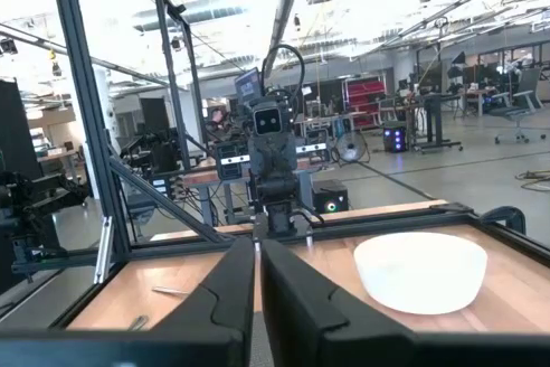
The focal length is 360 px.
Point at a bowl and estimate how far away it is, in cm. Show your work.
Position in the image: (420, 267)
Opposite edges: (359, 273), (484, 273)
Size in pixels = 484 - 359 = 125 px
Real size ≈ 17.6 cm
Depth = focal length × real size / size in pixels = 360 × 17.6 / 125 = 50.7 cm
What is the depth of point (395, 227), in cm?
76.0
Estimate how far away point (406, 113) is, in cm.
436.7
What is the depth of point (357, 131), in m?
4.443
